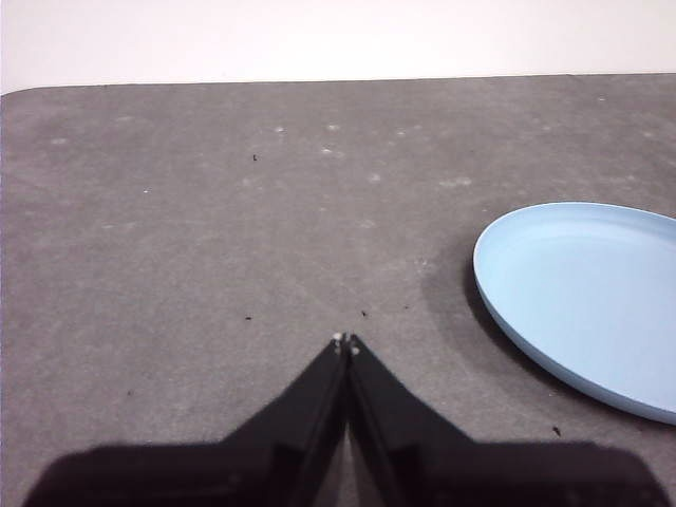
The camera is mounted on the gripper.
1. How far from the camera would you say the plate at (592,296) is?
The plate at (592,296) sits about 12.4 in away.
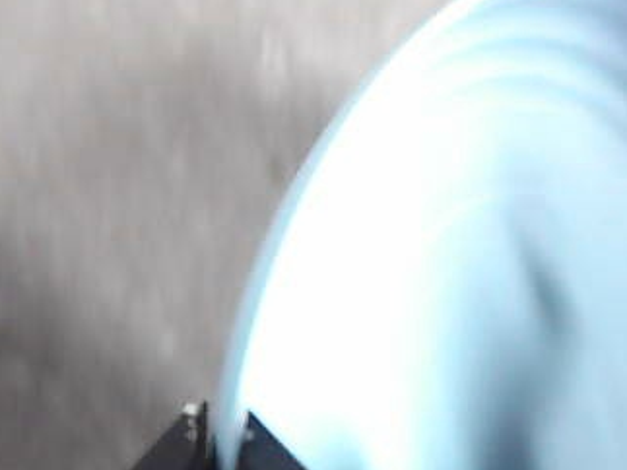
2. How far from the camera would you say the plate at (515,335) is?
The plate at (515,335) sits about 7.5 in away.
